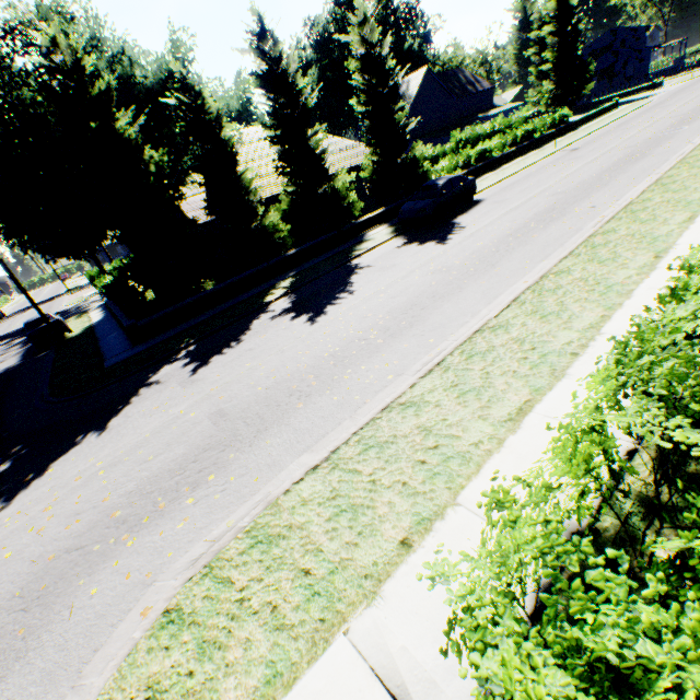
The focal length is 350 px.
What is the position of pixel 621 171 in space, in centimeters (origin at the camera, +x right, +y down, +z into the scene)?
(1146, -754, 1476)

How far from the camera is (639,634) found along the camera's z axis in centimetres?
139

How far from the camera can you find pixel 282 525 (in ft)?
14.6

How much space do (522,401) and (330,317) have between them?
6464mm

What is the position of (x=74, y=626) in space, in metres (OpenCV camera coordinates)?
(-3.31, 3.32, 4.21)

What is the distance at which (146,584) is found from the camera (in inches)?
173

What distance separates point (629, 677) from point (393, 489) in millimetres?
3119

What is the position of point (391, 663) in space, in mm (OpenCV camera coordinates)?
(342, 2616, 2922)

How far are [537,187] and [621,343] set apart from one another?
1743 cm

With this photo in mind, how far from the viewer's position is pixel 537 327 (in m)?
6.50

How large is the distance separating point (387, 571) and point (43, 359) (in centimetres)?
2158

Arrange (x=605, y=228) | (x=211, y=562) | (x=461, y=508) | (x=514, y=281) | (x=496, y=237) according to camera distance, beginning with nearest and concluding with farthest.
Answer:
(x=461, y=508) < (x=211, y=562) < (x=514, y=281) < (x=605, y=228) < (x=496, y=237)

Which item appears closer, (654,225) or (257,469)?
(257,469)

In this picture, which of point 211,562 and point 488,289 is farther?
point 488,289

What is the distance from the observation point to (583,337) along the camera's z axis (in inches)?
230

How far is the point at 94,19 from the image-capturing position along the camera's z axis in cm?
1609

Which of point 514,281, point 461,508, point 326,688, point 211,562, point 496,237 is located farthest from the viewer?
point 496,237

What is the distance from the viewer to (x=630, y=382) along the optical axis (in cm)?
272

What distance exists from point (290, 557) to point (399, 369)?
3.91m

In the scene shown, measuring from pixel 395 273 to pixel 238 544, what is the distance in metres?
9.74

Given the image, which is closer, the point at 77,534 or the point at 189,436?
the point at 77,534

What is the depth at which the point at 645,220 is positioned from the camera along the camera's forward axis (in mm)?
9242

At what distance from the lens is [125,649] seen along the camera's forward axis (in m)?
3.70
